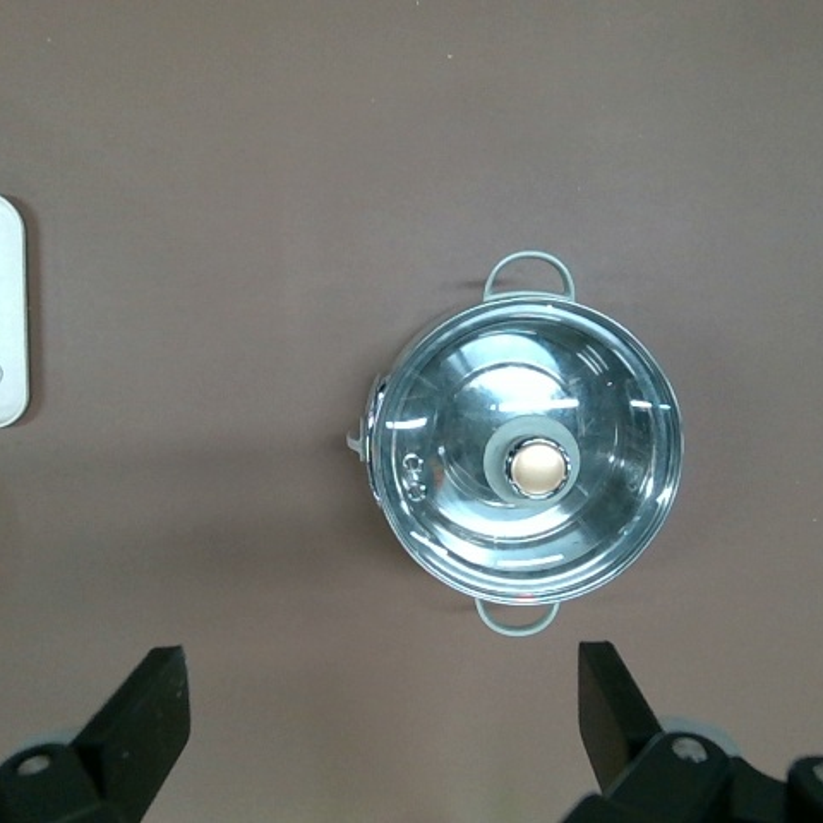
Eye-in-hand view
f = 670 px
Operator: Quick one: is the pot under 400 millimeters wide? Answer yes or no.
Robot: yes
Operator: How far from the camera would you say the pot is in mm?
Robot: 459
